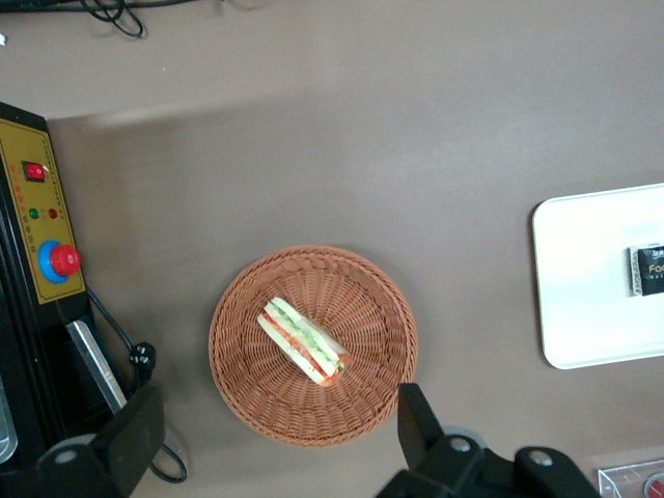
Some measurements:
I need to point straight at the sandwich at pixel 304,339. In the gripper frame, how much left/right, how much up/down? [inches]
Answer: 1.0 in left / 4.6 in down
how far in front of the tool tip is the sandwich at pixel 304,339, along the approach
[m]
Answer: 0.347 m
